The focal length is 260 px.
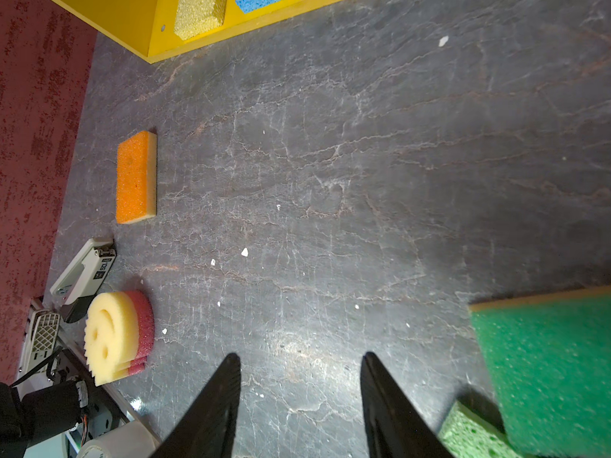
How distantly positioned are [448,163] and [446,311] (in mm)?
97

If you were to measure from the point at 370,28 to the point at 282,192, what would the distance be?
0.156 m

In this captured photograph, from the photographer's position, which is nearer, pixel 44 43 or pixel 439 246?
pixel 439 246

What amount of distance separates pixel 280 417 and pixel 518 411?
177 mm

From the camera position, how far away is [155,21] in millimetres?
376

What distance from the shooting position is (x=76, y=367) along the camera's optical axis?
403 millimetres

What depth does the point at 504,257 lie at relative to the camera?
0.556ft

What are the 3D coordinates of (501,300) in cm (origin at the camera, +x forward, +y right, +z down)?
(16.5, 12.2, 4.1)

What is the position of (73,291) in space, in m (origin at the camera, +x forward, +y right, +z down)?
(0.397, -0.372, 0.093)

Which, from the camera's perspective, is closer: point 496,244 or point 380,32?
point 496,244

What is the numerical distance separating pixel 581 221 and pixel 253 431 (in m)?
0.293

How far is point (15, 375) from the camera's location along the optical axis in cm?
54.8

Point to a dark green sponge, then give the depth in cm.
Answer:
(577, 368), 13.8 cm

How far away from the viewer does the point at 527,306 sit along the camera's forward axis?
0.150 m

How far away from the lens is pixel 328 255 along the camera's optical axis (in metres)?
0.225

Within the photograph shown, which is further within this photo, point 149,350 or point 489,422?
point 149,350

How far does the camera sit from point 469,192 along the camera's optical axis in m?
0.181

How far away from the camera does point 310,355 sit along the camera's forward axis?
22.6 centimetres
